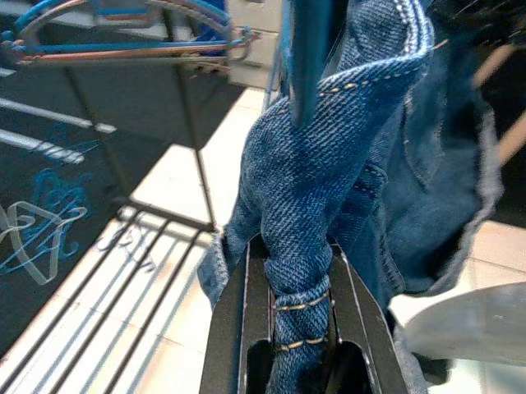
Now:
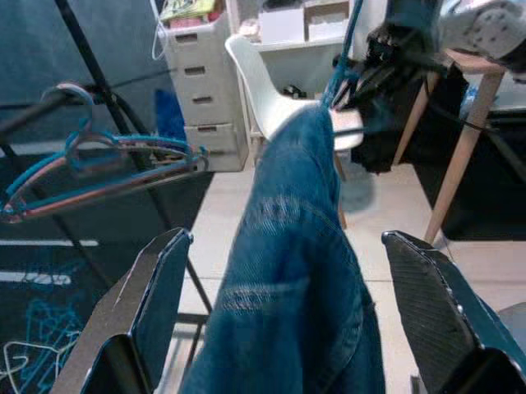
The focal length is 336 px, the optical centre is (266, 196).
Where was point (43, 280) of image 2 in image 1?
[57, 152]
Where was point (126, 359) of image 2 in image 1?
on the gripper
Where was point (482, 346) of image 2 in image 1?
on the gripper
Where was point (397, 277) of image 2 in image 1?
on the gripper
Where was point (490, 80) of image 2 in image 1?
out of view
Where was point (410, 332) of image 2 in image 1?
on the gripper
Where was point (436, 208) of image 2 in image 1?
hidden
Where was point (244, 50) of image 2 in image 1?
out of view
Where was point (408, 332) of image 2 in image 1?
on the gripper
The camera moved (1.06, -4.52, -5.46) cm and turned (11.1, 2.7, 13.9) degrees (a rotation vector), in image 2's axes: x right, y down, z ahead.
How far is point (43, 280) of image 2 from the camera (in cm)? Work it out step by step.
In image 1: (57, 152)
Lens distortion: small
Corrected for the turn = (57, 152) rotated by (-11.1, -2.7, -13.9) degrees = (36, 272)
Shift in y = 272 - 280 = -8 px, too small to triangulate
Estimated depth ≈ 129.4 cm
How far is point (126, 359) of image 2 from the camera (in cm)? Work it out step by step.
In image 1: it moves with the camera, so can't triangulate
Estimated depth ≈ 6.7 cm
